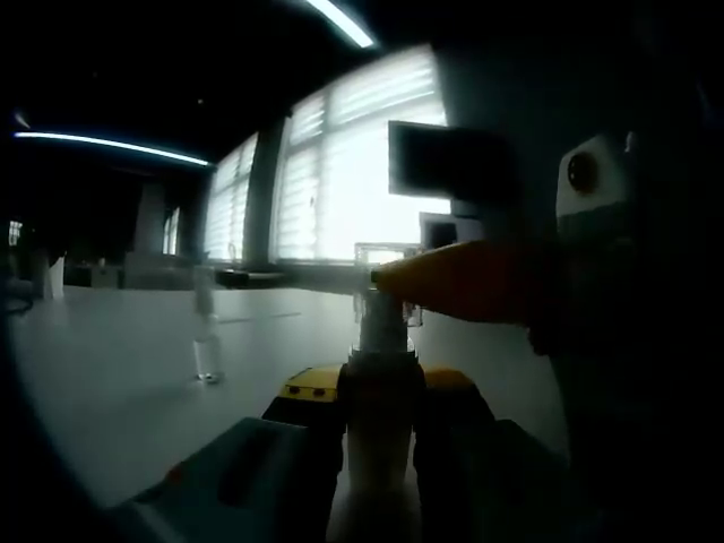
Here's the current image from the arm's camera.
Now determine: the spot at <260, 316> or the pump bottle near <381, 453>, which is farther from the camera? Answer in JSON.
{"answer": "spot at <260, 316>"}

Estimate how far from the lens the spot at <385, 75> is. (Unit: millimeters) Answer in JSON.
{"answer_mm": 1638}

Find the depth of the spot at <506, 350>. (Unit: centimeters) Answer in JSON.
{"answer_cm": 31.0}

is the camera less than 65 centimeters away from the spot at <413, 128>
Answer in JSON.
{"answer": false}

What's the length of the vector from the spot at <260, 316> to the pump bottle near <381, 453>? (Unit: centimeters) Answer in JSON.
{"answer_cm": 54.2}

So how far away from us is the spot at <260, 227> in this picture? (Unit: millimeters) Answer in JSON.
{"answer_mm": 2317}

